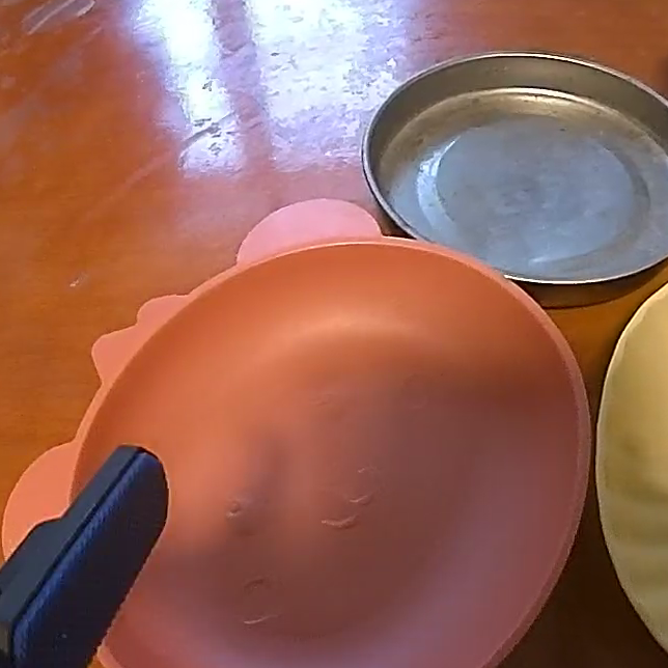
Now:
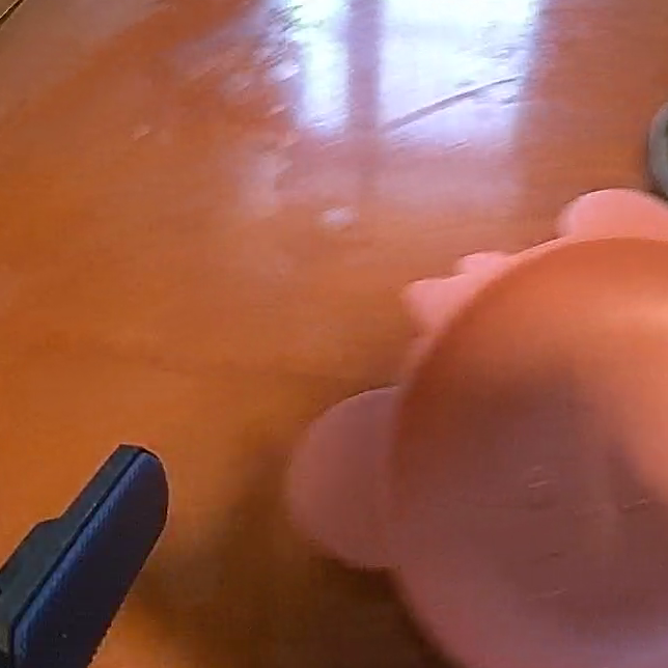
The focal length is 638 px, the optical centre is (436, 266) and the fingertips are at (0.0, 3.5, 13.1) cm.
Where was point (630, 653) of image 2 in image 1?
out of view
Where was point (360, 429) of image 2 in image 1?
[53, 487]
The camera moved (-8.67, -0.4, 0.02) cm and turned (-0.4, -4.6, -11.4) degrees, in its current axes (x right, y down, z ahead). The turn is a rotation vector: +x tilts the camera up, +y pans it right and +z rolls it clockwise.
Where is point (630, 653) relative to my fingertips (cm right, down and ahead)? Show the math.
Same point in image 1: out of view, so can't triangulate
Depth by eye: about 13.6 cm
Right of the camera: about 5.0 cm
Down from the camera: about 9.9 cm
From the fingertips = (right, down, depth) - fingertips = (5.0, 9.9, 13.6) - (0.0, 3.5, 13.1) = (5.0, 6.4, 0.5) cm
Is that point where the fingertips would close? no
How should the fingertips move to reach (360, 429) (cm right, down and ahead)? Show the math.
Same point in image 1: (53, 487)
Lens distortion: too large to triangulate
Depth by eye: about 15.8 cm
Right of the camera: about -1.9 cm
Down from the camera: about 4.2 cm
From the fingertips = (right, down, depth) - fingertips = (-1.9, 4.2, 15.8) - (0.0, 3.5, 13.1) = (-1.9, 0.7, 2.7) cm
Is that point where the fingertips would close? no
